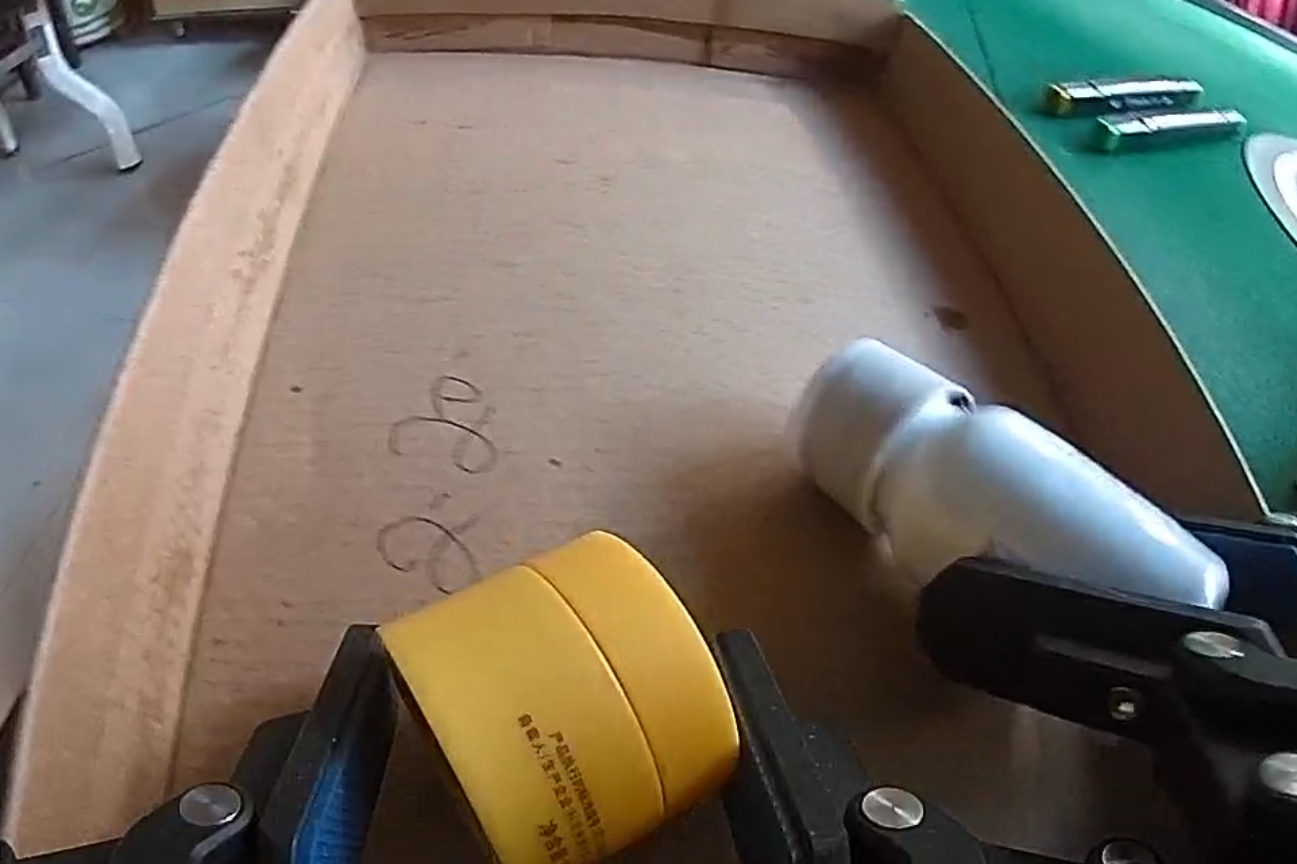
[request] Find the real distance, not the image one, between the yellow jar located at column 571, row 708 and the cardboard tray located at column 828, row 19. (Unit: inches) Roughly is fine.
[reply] 11
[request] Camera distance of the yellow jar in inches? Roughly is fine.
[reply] 3
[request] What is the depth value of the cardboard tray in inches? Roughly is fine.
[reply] 10
